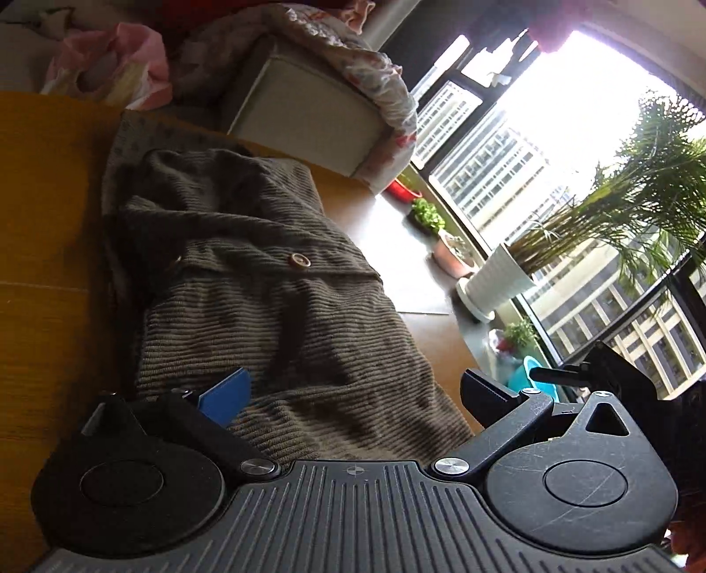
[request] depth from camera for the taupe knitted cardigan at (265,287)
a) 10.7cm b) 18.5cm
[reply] b) 18.5cm
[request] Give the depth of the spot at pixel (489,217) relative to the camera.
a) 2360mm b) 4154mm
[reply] a) 2360mm
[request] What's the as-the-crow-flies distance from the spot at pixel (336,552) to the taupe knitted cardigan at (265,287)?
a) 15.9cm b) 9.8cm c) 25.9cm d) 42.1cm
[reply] a) 15.9cm
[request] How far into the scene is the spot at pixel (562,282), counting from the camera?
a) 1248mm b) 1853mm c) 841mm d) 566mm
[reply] b) 1853mm
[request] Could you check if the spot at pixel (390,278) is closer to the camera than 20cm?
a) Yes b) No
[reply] b) No
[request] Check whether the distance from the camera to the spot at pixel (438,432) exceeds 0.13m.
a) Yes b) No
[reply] a) Yes
